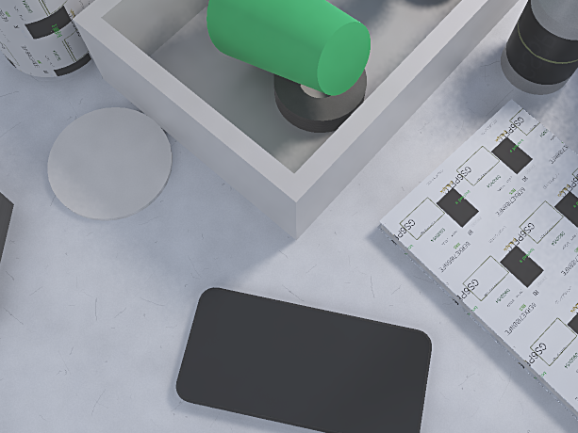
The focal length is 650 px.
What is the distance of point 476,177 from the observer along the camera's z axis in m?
0.47

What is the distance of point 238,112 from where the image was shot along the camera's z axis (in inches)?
19.60

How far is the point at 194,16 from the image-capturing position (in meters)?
0.53

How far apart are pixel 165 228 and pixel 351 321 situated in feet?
0.49

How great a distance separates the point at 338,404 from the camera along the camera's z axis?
1.372ft

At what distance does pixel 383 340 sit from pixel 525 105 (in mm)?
219

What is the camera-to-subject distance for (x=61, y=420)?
425 mm

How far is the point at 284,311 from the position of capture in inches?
17.30

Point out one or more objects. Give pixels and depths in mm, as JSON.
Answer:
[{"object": "cup", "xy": [286, 28], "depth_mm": 420}, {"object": "bottle", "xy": [564, 18], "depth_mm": 424}, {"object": "phone", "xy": [306, 367], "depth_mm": 426}]

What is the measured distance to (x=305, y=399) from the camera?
419mm

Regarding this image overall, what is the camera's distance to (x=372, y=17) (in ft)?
1.73

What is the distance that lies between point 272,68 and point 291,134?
6.2 cm

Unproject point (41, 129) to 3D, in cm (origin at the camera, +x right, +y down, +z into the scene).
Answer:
(-18.6, -6.6, 49.8)

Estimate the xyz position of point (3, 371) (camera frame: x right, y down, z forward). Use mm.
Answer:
(-189, 103, 437)
